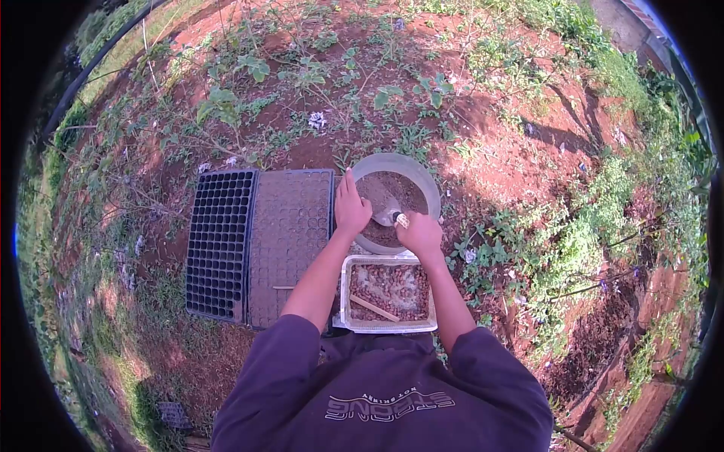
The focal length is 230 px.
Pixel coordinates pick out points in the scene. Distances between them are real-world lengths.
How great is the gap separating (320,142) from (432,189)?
1264 millimetres

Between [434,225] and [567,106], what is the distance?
3516 millimetres

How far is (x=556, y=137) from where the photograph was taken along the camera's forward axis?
1.866m

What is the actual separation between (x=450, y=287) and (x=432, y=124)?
1562 millimetres

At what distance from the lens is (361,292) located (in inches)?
27.22

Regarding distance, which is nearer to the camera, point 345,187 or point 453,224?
point 345,187

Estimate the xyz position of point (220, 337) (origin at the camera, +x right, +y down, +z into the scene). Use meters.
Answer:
(-1.134, 0.832, 1.329)

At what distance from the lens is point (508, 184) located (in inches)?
65.04

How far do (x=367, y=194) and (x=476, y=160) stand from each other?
1.421m

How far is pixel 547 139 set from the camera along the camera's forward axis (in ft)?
5.961

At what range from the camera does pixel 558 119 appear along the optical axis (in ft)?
6.338

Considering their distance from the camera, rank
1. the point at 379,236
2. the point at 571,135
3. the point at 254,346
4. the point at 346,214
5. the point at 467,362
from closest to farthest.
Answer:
the point at 254,346
the point at 467,362
the point at 346,214
the point at 379,236
the point at 571,135

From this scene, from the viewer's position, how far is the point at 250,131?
1678mm

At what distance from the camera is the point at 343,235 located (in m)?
0.480

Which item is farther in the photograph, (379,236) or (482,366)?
(379,236)

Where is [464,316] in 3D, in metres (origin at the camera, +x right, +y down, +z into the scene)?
(0.182, 0.173, 0.399)

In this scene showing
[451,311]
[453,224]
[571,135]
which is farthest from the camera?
[571,135]

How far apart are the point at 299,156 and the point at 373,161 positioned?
1.134m

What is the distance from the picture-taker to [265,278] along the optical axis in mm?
656

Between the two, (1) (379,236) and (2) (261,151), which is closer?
(1) (379,236)

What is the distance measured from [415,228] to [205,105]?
61.7 centimetres

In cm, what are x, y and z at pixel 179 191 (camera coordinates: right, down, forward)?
(-183.0, -34.9, 162.1)

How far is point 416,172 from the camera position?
23.46 inches
